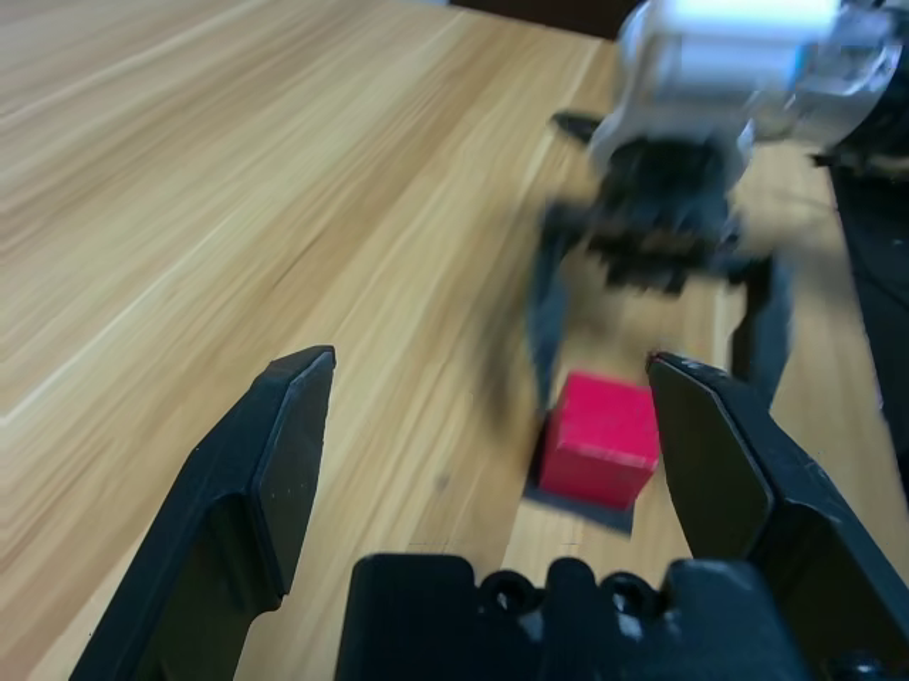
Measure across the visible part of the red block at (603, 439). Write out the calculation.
True size ≈ 5.3 cm
Endpoints: (589, 501), (617, 383)
Size in pixels = √((617 − 589)² + (501 − 383)²) = 121 px
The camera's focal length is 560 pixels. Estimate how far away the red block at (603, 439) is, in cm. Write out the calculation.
Depth = focal length × true size ÷ size in pixels = 560 × 5.3 ÷ 121 = 24.5 cm
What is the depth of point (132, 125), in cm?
43.7
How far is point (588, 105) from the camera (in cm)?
53.4
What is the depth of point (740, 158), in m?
0.26
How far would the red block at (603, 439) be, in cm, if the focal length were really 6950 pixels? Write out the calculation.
Depth = focal length × true size ÷ size in pixels = 6950 × 5.3 ÷ 121 = 304.4 cm
